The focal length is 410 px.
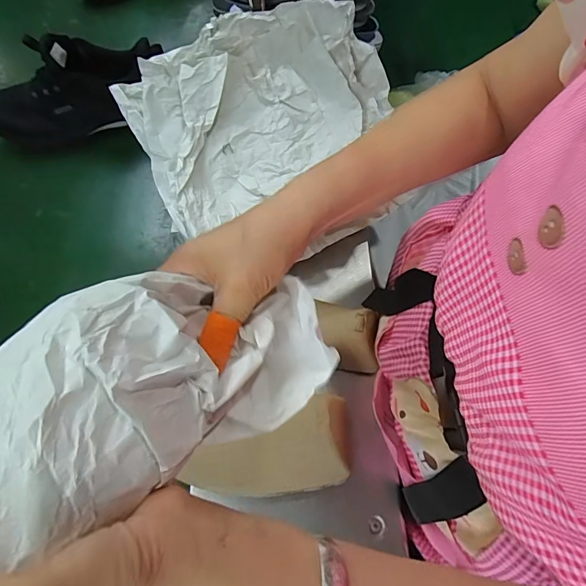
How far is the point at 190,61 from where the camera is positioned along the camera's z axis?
560 millimetres

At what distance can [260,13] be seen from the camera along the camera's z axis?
55.8 cm

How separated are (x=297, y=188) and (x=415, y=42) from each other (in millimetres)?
2095

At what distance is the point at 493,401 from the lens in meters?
0.240

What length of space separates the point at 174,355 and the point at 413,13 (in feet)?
7.288

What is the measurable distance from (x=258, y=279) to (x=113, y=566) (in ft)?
0.495

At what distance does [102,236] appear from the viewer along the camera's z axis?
0.678 m

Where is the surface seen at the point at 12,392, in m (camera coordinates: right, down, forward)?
(-0.133, 0.045, 0.204)

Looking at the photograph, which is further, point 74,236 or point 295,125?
point 74,236

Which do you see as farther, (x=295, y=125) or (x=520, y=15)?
(x=520, y=15)

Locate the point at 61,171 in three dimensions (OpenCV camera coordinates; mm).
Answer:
(-401, -216, 694)

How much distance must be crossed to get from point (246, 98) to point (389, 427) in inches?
19.15

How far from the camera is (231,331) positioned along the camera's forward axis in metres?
0.267

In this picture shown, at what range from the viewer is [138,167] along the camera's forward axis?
70.2 cm

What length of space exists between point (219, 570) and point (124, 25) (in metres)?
1.038

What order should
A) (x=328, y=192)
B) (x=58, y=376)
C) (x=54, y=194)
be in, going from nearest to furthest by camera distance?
1. (x=58, y=376)
2. (x=328, y=192)
3. (x=54, y=194)

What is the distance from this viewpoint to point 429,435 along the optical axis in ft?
1.128

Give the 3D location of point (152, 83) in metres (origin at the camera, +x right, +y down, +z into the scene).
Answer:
(-0.201, -0.303, 0.555)

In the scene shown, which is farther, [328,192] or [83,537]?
[328,192]

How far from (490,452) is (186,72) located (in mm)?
573

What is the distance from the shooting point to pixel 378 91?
21.83 inches

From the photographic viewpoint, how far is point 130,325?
8.83 inches

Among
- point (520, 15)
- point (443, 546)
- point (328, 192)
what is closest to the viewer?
point (328, 192)
